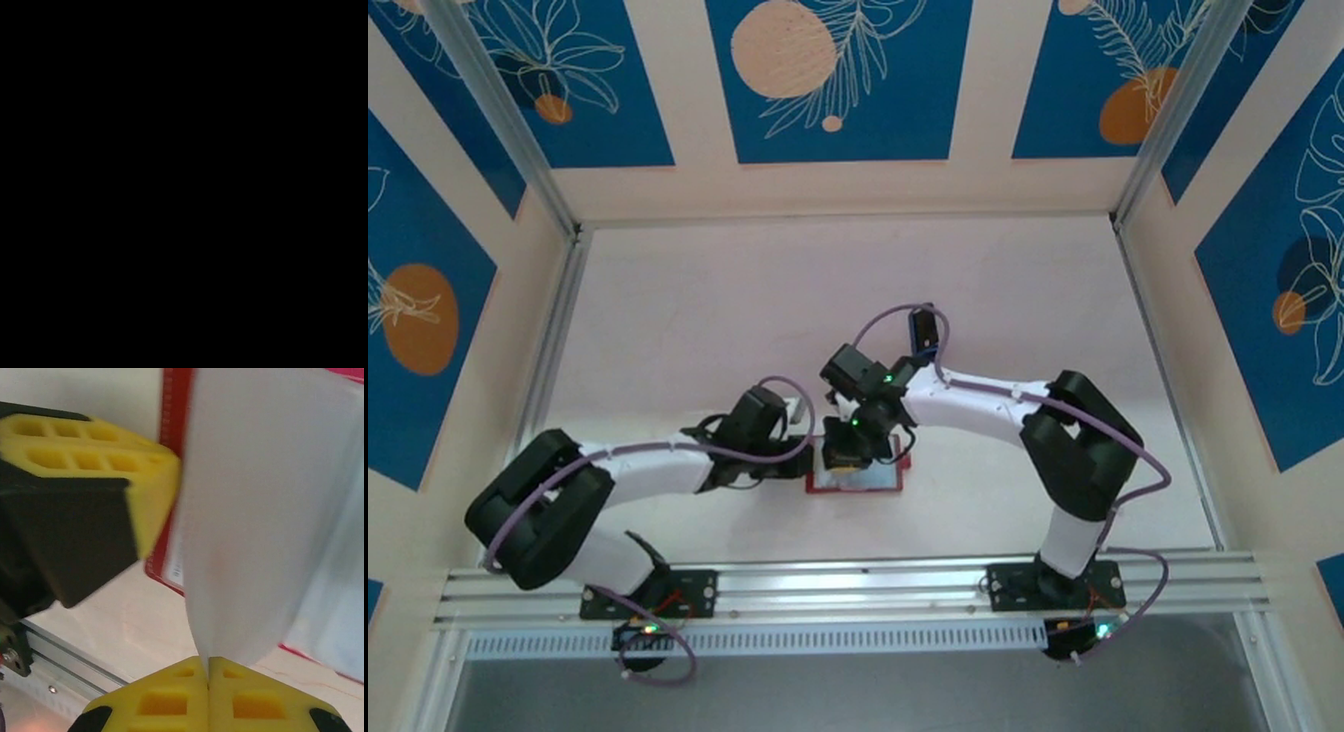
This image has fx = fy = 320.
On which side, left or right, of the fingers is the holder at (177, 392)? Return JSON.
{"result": "left"}

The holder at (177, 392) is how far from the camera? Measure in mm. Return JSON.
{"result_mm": 120}

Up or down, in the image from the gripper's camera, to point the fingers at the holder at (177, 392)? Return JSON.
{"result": "up"}

